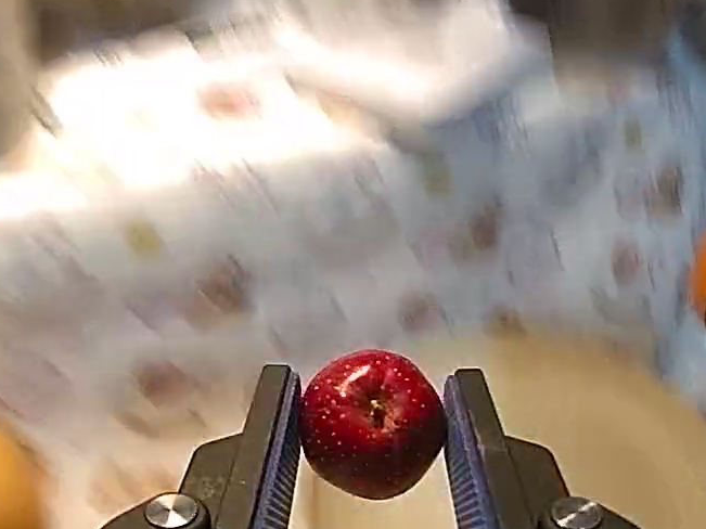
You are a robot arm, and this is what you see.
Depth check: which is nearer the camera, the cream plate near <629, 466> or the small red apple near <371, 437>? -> the small red apple
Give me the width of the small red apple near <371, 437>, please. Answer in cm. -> 2.7 centimeters
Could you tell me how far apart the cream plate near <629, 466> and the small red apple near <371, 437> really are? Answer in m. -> 0.231 meters
